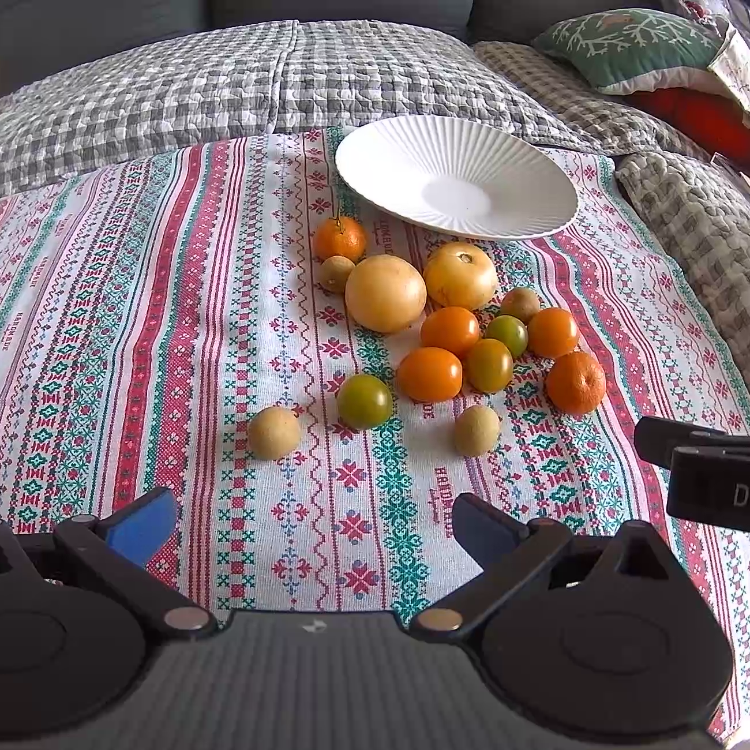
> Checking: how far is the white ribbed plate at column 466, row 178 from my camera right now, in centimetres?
I'd say 35.4 cm.
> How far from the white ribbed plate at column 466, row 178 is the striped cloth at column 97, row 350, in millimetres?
Best guess: 353 mm.
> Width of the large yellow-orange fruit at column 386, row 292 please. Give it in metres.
It measures about 0.051 m.
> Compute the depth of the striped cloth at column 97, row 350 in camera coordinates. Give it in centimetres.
That's 27.0 cm.
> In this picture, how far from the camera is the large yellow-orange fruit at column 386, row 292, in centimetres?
It's roughly 25.2 cm from the lens.
